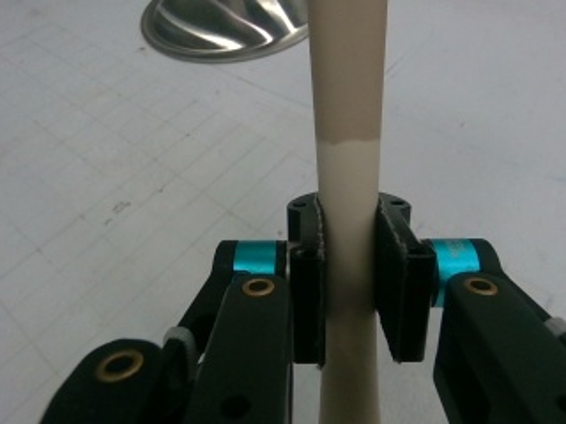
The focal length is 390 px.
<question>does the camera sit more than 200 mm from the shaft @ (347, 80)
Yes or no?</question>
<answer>No</answer>
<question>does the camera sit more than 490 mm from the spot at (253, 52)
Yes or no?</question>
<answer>No</answer>
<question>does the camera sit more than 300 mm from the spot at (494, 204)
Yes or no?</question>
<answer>No</answer>
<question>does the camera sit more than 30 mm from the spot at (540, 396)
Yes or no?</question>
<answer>Yes</answer>
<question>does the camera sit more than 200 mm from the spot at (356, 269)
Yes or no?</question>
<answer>No</answer>
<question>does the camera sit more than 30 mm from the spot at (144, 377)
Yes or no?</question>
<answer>Yes</answer>
